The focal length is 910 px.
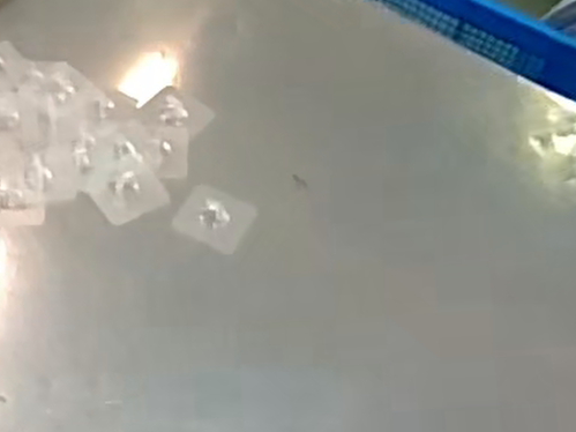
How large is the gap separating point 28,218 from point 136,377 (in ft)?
0.527

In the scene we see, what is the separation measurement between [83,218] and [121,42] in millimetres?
205

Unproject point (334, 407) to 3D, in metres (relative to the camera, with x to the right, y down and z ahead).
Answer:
(0.032, 0.135, 0.646)

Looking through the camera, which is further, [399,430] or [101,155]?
[101,155]

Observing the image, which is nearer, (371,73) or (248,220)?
(248,220)

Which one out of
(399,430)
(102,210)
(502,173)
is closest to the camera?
(399,430)

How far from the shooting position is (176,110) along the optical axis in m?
0.797

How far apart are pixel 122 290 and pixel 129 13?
12.09 inches

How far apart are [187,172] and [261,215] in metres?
0.071

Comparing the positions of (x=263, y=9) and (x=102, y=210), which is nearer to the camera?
(x=102, y=210)

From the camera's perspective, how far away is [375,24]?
35.34 inches

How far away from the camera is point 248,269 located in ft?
2.347

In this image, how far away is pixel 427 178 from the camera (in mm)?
794

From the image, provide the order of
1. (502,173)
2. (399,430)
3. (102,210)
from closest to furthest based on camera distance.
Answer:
(399,430), (102,210), (502,173)

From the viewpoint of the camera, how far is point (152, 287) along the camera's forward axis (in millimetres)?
687

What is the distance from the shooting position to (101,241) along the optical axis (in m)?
0.698

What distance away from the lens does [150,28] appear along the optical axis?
850 mm

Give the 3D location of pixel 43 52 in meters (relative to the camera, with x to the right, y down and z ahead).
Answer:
(-0.223, -0.150, 0.815)

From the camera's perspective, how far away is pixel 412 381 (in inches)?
26.16

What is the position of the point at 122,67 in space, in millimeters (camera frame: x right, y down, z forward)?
(-148, -133, 812)

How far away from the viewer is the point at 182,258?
2.324 ft

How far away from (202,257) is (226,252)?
2.1 centimetres

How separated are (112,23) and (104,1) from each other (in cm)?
3.4
